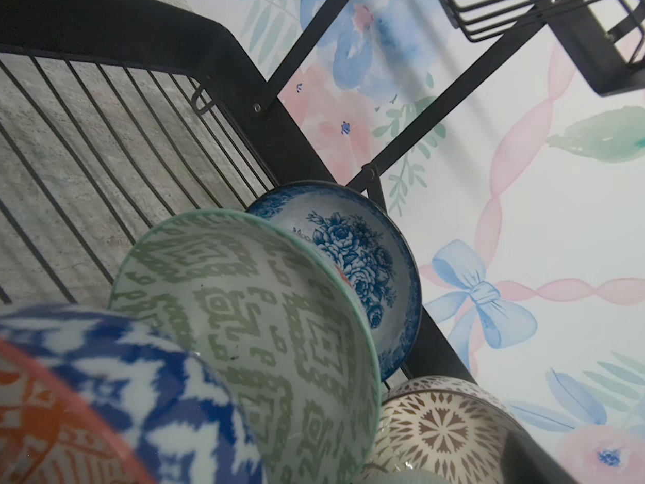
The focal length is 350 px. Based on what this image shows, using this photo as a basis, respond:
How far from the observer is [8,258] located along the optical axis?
0.565 feet

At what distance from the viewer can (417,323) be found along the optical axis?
0.173 metres

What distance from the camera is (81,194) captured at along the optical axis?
21.1 centimetres

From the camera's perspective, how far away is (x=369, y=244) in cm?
22.1

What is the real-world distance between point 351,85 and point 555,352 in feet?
1.208

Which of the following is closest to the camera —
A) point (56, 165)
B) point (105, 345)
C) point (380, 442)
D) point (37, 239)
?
point (105, 345)

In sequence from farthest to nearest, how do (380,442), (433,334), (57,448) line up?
(433,334), (380,442), (57,448)

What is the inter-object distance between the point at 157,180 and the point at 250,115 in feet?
0.294

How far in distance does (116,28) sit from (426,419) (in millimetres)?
310

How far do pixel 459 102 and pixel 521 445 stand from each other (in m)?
0.191

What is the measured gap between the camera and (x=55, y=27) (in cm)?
20.4

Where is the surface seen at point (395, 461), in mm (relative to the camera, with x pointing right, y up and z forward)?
(53, -146, 238)

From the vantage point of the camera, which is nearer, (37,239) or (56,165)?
(37,239)

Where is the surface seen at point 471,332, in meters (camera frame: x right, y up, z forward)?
(0.185, -0.105, 0.410)

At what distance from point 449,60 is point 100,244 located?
325 mm

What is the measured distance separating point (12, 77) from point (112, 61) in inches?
2.04

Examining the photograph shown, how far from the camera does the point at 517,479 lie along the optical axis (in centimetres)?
8.5

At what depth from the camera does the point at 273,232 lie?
126 mm

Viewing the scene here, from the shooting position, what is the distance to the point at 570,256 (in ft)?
1.118

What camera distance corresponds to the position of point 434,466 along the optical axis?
23.8 cm

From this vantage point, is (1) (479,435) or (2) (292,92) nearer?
(1) (479,435)

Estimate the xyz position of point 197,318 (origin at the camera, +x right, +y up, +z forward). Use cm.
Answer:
(-6.1, -3.6, 17.9)
